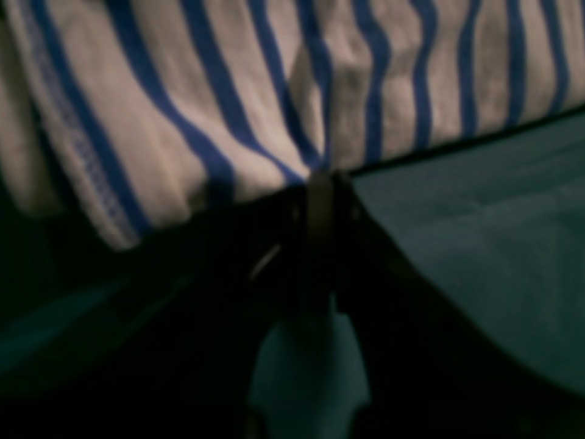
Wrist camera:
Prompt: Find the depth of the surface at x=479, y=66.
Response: I'd estimate 109 millimeters.

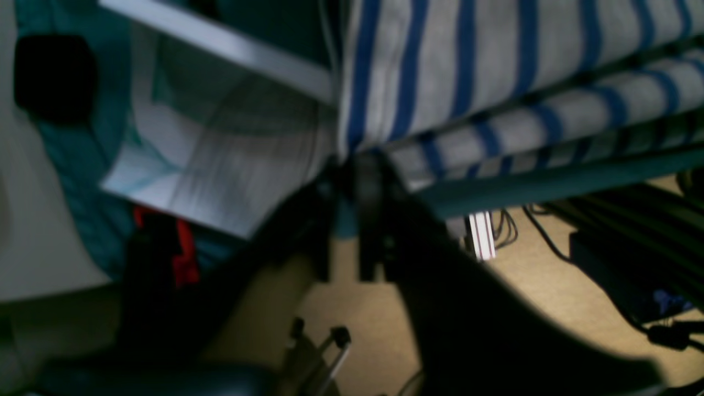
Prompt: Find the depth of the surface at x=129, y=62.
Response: I'd estimate 158 millimeters.

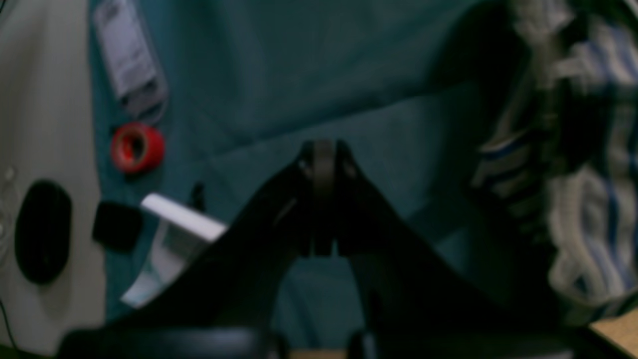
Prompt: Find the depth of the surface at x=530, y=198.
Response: I'd estimate 174 millimeters.

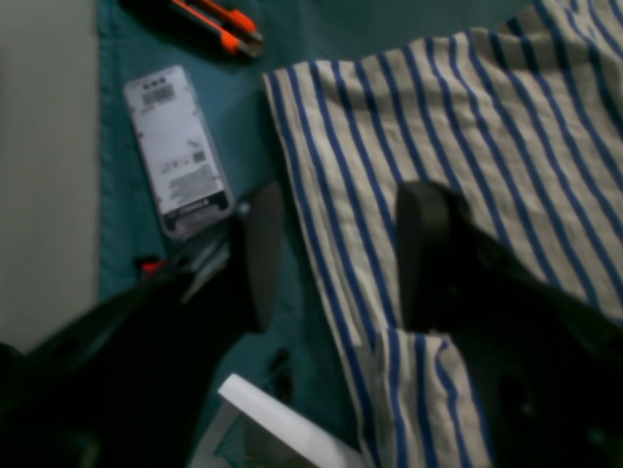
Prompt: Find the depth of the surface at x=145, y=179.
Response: I'd estimate 271 millimeters.

